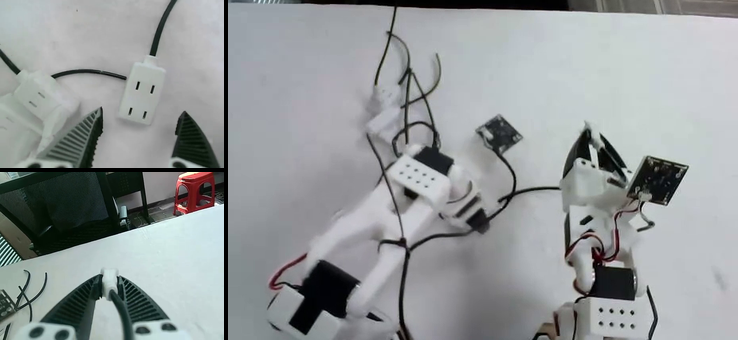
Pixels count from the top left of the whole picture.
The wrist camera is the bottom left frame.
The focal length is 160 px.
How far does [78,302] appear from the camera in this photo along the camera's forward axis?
3.84 inches

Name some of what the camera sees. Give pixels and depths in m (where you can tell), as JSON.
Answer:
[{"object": "red stool", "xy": [193, 188], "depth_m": 1.518}, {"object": "small white plug", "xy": [108, 281], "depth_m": 0.122}, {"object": "black mesh chair", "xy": [66, 203]}]

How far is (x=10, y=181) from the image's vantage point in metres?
0.594

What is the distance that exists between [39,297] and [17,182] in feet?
1.624

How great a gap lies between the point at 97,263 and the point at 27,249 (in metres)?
0.963

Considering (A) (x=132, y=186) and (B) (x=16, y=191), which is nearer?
(B) (x=16, y=191)

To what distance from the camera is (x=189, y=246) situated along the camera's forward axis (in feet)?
1.140

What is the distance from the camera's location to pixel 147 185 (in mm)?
2086

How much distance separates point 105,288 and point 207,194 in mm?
2264

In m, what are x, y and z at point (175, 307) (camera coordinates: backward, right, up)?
(-0.248, 0.093, -0.080)

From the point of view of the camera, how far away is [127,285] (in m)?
0.114

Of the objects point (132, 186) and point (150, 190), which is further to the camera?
point (150, 190)

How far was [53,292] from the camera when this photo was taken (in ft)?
1.126

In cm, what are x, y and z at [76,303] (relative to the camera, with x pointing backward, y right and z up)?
(-9.5, -2.4, -2.9)

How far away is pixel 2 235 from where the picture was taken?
1.064m

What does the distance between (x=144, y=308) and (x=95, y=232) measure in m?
0.718

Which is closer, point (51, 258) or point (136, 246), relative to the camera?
point (136, 246)

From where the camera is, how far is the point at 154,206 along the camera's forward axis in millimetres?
2260
